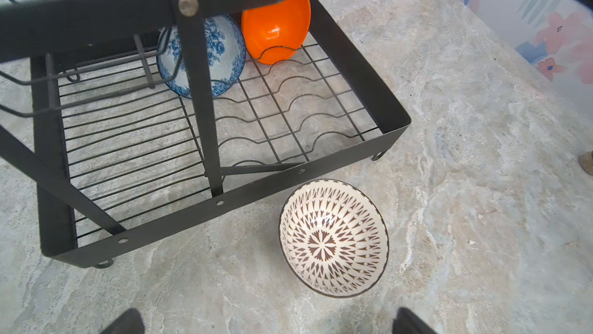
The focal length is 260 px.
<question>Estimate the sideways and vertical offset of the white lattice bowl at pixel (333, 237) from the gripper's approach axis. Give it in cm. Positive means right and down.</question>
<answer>[8.1, 11.5]</answer>
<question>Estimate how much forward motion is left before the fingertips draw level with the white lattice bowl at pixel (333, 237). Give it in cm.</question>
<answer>18.1</answer>
